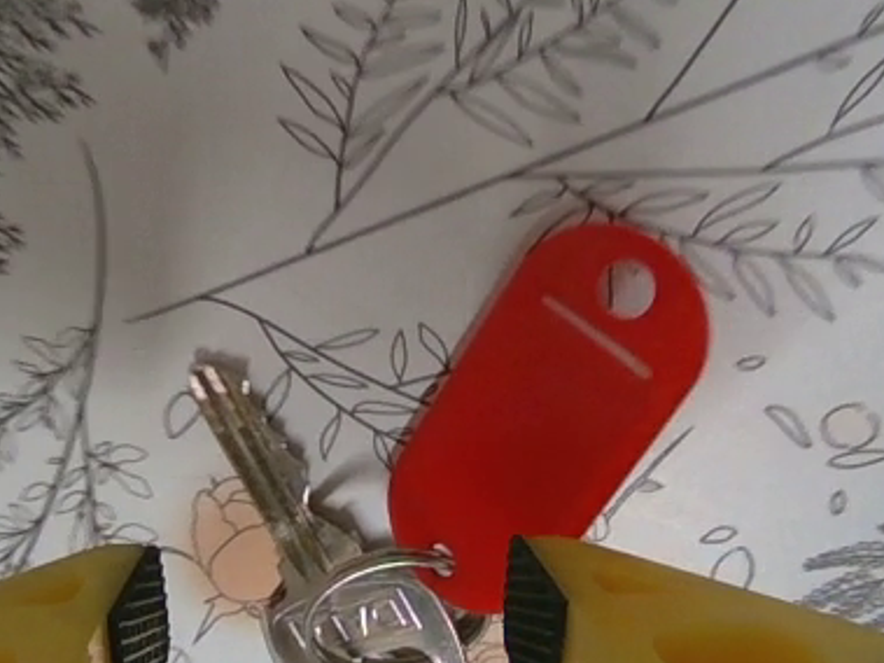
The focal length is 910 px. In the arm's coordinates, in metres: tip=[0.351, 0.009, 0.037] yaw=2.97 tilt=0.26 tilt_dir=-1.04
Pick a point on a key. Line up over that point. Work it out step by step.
Key: pixel (381, 645)
Spot straight below the gripper: (361, 480)
Offset right in the picture: about 0.002 m
Offset up in the picture: about -0.024 m
Picture right, in the arm's axes = (cos(yaw), sin(yaw)) = (cos(2.97), sin(2.97)) = (-0.985, 0.171)
Picture up, in the arm's axes = (-sin(yaw), cos(yaw)) = (-0.171, -0.985)
Move = offset right * picture right + offset up * picture up = 0.002 * (-0.985, 0.171) + (-0.024) * (-0.171, -0.985) = (0.002, 0.024) m
Goal = tip + move = (0.351, 0.009) + (0.002, 0.024) = (0.353, 0.033) m
Length of the move = sqrt(0.002^2 + 0.024^2) = 0.024 m
Lined up before the move (within 0.02 m)? 0.024 >= 0.02, so no
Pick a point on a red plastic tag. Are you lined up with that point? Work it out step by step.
Red plastic tag: pixel (563, 386)
Spot straight below the gripper: (361, 480)
Offset right in the picture: about 0.023 m
Offset up in the picture: about 0.014 m
Picture right, in the arm's axes = (cos(yaw), sin(yaw)) = (cos(2.97), sin(2.97)) = (-0.985, 0.171)
Picture up, in the arm's axes = (-sin(yaw), cos(yaw)) = (-0.171, -0.985)
Move = offset right * picture right + offset up * picture up = 0.023 * (-0.985, 0.171) + 0.014 * (-0.171, -0.985) = (-0.025, -0.010) m
Goal = tip + move = (0.351, 0.009) + (-0.025, -0.010) = (0.326, -0.001) m
Length of the move = sqrt((-0.025)^2 + (-0.010)^2) = 0.027 m
Lined up (within 0.02 m)? 0.027 >= 0.02, so no
